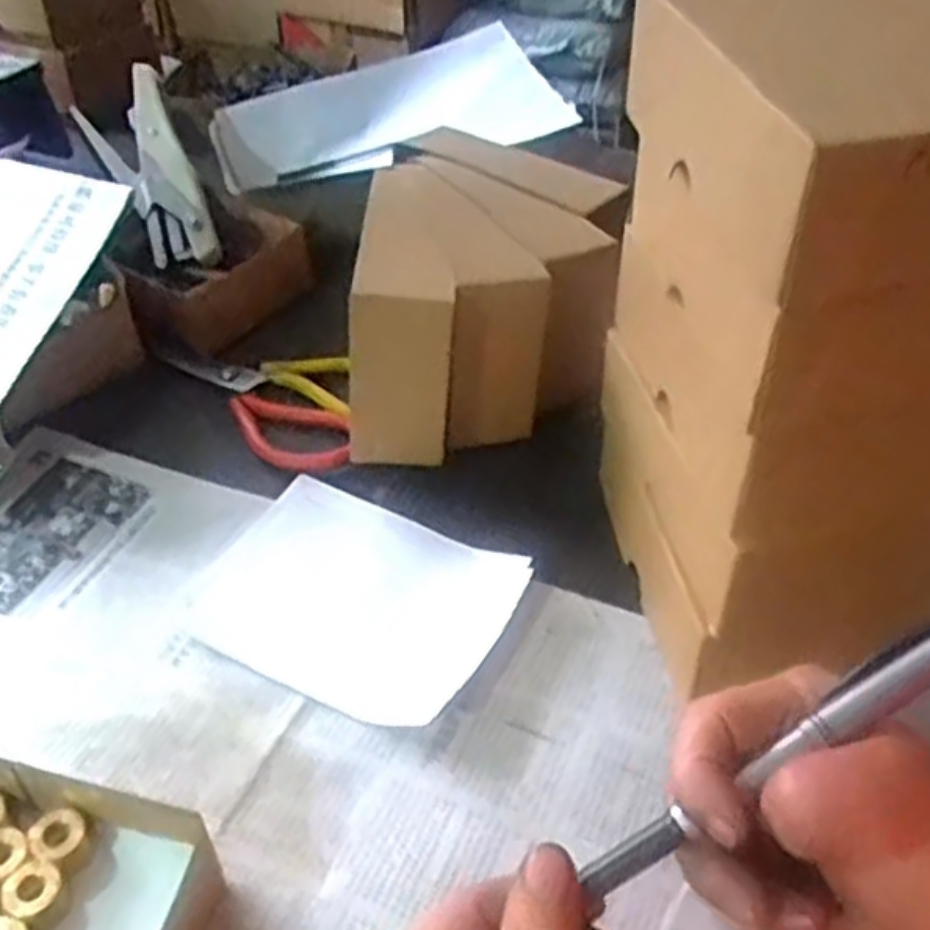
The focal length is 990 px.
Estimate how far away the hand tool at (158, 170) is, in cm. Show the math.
Edge pixels: (135, 63), (214, 264)
Physical size across the line of sight ≈ 16.3 cm
Apparent size = √((214 - 135)² + (264 - 63)²) = 216 px
Depth = focal length · physical size / apparent size = 990 · 16.3 / 216 = 74.7 cm
